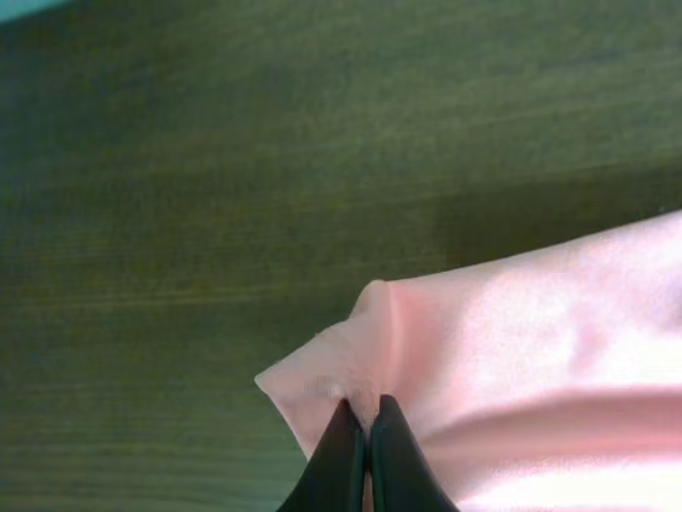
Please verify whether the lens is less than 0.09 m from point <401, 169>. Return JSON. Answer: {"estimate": false}
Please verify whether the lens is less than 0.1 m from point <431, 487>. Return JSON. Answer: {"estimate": true}
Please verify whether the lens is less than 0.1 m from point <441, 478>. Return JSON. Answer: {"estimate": false}
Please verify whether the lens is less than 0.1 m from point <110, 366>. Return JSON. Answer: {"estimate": false}
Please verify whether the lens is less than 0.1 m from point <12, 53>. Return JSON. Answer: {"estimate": false}
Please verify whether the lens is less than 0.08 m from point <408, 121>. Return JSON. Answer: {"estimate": false}
